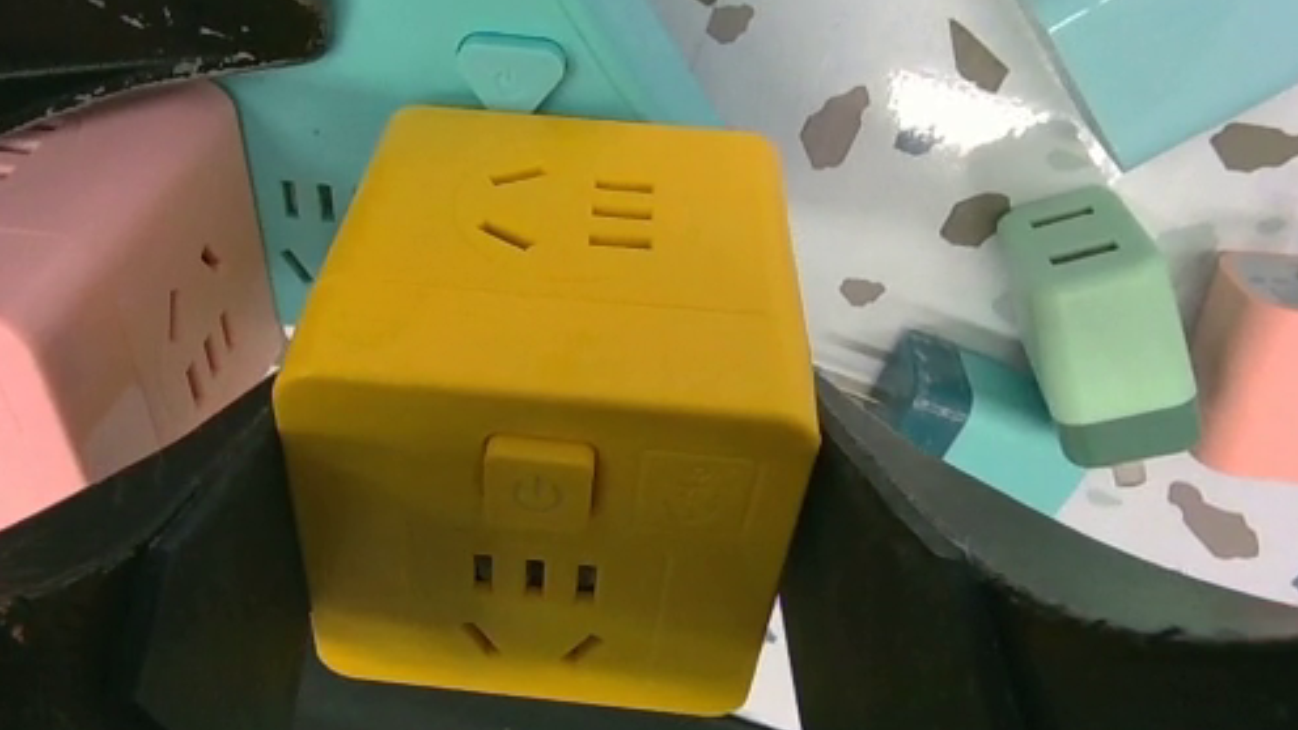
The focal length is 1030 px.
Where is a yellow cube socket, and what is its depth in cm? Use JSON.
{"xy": [545, 391], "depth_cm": 10.7}
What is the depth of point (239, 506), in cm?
10.3
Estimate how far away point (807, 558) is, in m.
0.119
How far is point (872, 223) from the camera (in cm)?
23.9
